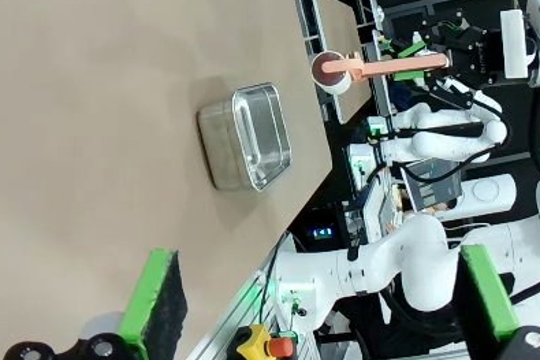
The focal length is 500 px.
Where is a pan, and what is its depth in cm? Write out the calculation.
Pixel: (248, 136)
Edge pixels: (233, 93), (256, 190)
Size in the image = sqrt((256 - 233)^2 + (190 - 93)^2) = 100 px
True size ≈ 11.7 cm
Distance = focal length * true size / size in the image = 500 * 11.7 / 100 = 58.5 cm
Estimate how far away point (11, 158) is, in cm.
30.1
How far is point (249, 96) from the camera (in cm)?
64.3
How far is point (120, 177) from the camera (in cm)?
42.1
